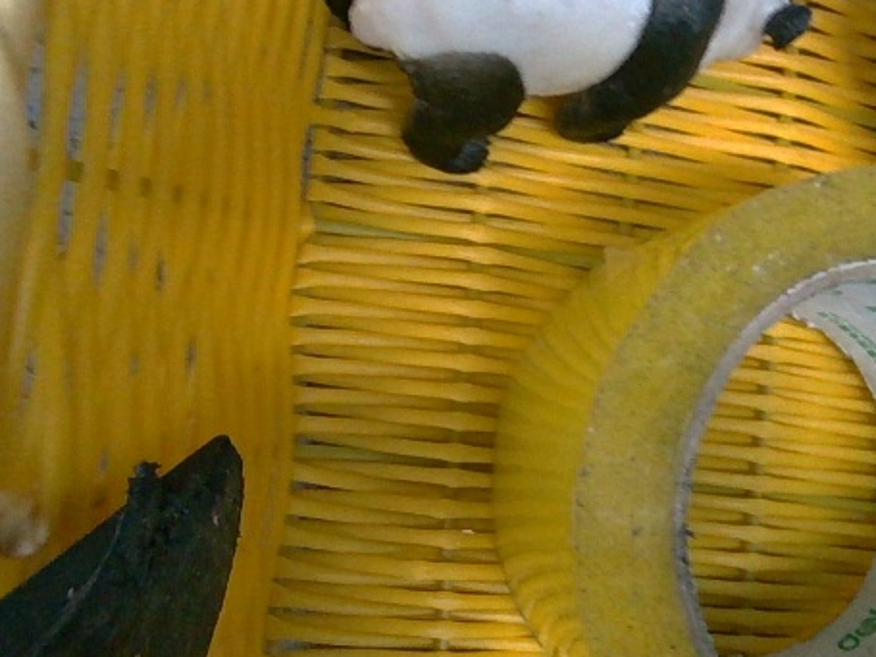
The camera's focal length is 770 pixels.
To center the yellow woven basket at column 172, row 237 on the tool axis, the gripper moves 5.5 cm to the left and 2.2 cm up.
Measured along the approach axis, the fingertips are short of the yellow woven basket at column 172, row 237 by 2.4 cm.
